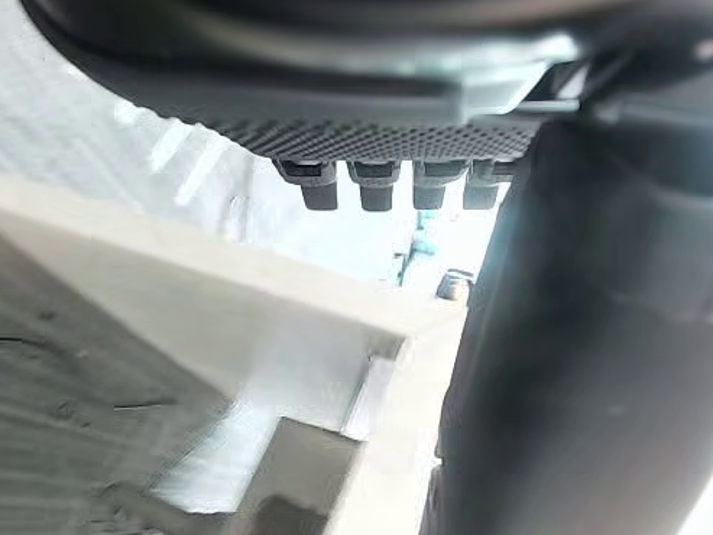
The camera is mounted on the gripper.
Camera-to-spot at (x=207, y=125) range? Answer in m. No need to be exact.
Close to 0.07 m.
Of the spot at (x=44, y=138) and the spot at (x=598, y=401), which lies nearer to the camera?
The spot at (x=598, y=401) is nearer.
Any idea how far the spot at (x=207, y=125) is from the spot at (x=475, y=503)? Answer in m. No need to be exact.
It's about 0.07 m.
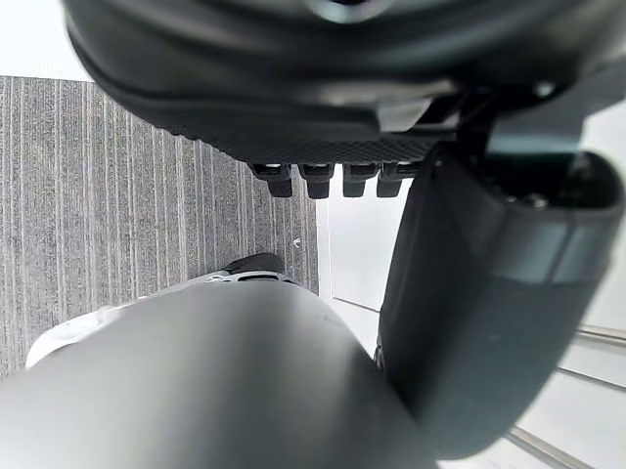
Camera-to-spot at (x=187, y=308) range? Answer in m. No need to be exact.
Close to 0.12 m.
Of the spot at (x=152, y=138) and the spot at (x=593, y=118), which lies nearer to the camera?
The spot at (x=593, y=118) is nearer.
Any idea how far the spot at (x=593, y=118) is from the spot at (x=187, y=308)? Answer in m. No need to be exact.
It's about 0.20 m.
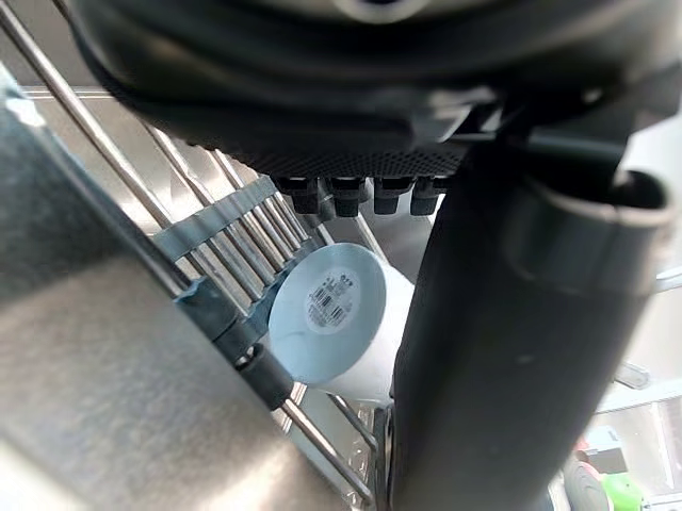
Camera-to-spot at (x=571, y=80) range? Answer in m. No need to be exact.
Close to 0.04 m.
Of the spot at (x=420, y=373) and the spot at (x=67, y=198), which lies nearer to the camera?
The spot at (x=67, y=198) is nearer.
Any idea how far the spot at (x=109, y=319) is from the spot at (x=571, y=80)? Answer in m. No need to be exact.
It's about 0.07 m.
